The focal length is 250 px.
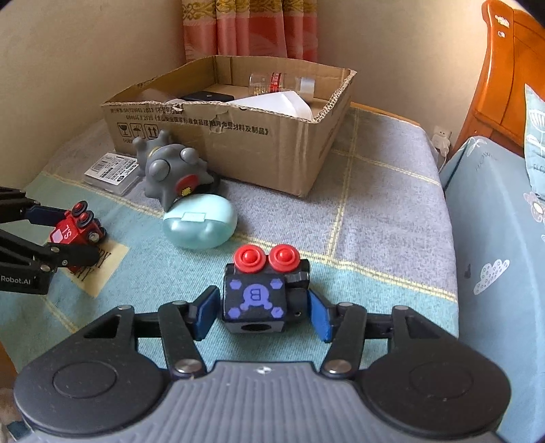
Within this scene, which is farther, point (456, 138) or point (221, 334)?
point (456, 138)

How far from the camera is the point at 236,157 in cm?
21.1

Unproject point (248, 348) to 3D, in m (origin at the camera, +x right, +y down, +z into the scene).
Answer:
(-0.009, 0.070, 0.143)

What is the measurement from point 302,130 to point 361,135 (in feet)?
0.603

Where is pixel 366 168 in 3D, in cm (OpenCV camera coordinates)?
(11.4, -7.3, 25.9)

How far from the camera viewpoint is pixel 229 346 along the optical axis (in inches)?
5.66

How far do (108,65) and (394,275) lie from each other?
565 mm

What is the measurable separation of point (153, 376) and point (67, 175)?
344 mm

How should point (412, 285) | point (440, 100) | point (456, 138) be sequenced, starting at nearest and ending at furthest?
1. point (412, 285)
2. point (440, 100)
3. point (456, 138)

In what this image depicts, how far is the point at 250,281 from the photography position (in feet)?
0.425

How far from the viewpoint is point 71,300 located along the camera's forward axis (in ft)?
0.512

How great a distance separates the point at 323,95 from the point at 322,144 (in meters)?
0.218

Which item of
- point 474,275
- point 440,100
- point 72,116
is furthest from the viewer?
point 440,100

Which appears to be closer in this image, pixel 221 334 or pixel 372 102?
pixel 221 334

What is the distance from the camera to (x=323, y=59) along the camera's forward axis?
85.4 cm

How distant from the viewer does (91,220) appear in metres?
0.177

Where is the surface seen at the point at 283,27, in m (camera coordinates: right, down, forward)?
(0.054, -0.573, 0.529)

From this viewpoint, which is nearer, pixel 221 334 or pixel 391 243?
pixel 221 334

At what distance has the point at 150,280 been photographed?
0.172 meters

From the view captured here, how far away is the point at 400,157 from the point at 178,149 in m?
0.258

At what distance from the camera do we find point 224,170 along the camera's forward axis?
0.754 feet

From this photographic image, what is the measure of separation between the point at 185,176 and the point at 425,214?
0.225 m

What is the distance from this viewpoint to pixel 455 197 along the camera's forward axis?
0.714 m
